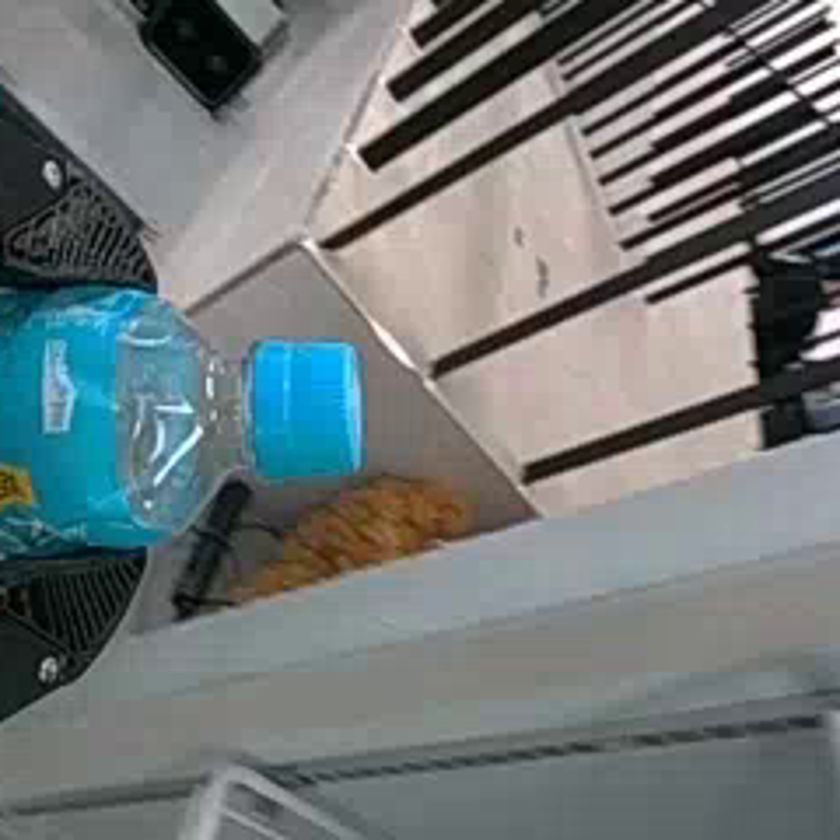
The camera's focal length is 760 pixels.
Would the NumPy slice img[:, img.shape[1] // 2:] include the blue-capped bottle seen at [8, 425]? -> no
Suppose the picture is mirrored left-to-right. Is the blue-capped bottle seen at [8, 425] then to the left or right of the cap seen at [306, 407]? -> right
